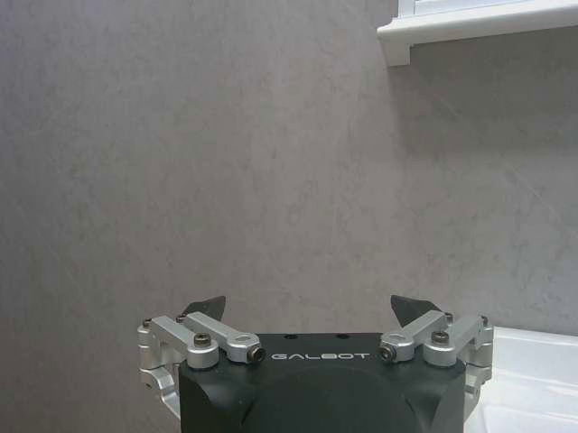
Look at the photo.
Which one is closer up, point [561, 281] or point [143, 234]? point [561, 281]
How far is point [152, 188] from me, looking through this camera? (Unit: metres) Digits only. 0.669
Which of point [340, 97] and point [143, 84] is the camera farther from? point [143, 84]
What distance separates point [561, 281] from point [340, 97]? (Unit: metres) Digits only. 0.399
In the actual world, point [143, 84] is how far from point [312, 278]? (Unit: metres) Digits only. 0.466
